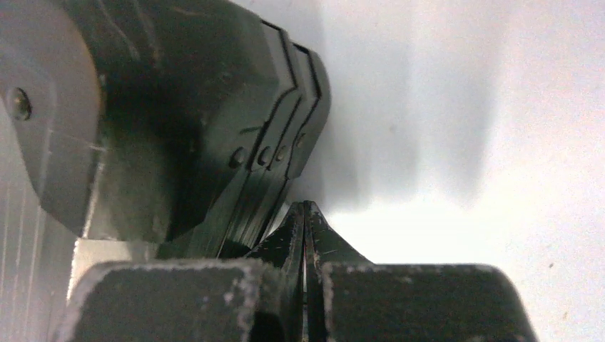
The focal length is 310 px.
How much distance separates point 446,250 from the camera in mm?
132

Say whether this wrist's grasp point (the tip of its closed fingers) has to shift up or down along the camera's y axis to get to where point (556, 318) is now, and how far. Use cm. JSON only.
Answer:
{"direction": "down", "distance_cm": 4.1}

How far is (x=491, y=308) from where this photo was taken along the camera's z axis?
0.031 metres

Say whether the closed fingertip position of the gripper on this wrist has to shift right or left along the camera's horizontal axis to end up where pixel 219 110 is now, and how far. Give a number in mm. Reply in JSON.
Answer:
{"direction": "left", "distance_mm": 20}

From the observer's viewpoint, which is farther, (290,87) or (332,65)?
(332,65)

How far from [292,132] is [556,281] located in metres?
0.118

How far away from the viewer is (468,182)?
0.123m

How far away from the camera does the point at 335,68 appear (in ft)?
0.433

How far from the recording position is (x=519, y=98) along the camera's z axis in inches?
4.37

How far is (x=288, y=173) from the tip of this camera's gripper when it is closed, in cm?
2.5

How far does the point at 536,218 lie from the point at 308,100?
0.323 feet

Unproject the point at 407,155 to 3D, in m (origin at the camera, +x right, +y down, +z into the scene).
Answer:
(0.043, -0.007, 0.129)

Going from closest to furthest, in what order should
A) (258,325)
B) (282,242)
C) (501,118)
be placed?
1. (258,325)
2. (282,242)
3. (501,118)

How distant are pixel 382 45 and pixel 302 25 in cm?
3.6

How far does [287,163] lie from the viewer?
0.126 m

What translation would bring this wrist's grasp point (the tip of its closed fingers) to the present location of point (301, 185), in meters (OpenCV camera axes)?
(-0.001, -0.011, 0.001)

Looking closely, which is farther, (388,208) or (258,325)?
(388,208)

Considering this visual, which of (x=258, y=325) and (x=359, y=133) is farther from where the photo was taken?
(x=359, y=133)

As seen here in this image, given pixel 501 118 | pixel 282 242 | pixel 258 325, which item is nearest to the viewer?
pixel 258 325

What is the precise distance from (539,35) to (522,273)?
0.091 metres

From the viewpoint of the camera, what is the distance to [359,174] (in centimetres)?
13.9

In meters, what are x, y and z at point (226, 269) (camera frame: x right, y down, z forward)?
(-0.009, 0.011, 0.034)

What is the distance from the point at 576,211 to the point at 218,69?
0.434 feet

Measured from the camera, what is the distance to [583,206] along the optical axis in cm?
11.1

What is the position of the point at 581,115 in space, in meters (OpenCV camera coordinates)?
(0.096, -0.020, 0.105)

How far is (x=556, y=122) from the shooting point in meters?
0.108
